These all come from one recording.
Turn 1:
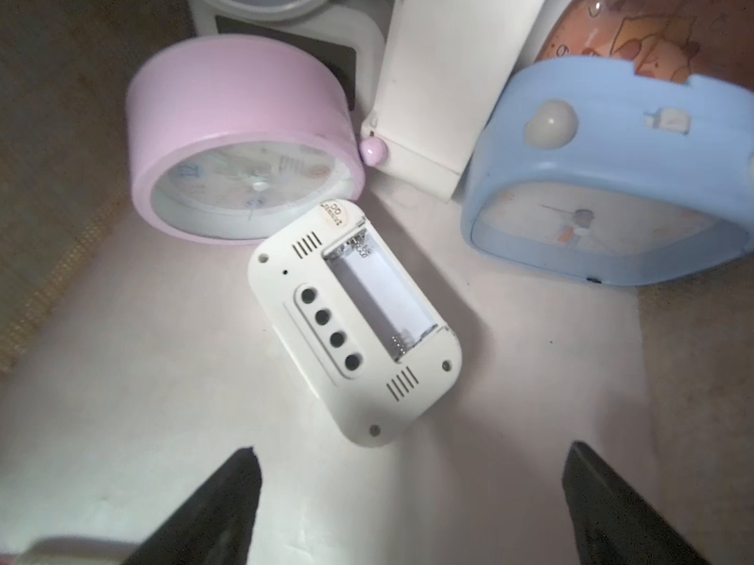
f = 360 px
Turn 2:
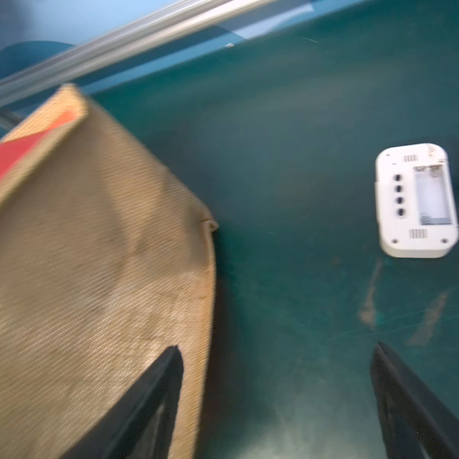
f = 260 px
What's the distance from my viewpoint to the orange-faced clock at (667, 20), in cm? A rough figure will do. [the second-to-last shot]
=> 12
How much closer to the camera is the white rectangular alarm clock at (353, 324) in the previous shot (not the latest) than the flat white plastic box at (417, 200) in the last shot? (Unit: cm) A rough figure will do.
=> 7
